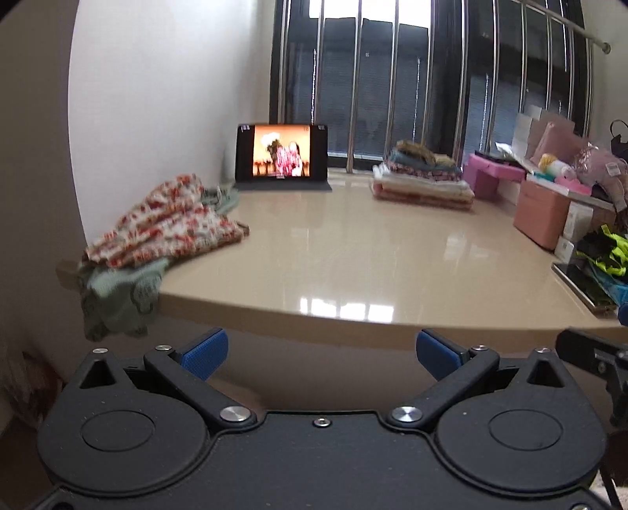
Tell me the distance between the camera and the floral garment at (165, 224). I need it in millimetres. Return JSON. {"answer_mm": 469}
Distance from camera: which is greater, point (294, 185) or the counter at (353, 251)? Return JSON. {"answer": "point (294, 185)"}
How much distance separates the camera from point (299, 288), in millimetres? Return JSON. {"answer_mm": 365}
Please report the distance between the lens and point (360, 118). I need it in millimetres. Return JSON. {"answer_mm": 978}
Find the distance between point (433, 79) and point (218, 246). I need it in millimetres. Return JSON. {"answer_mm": 981}
How far from the camera would you say point (433, 79) is, in millimetres? Return JSON. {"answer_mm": 894}
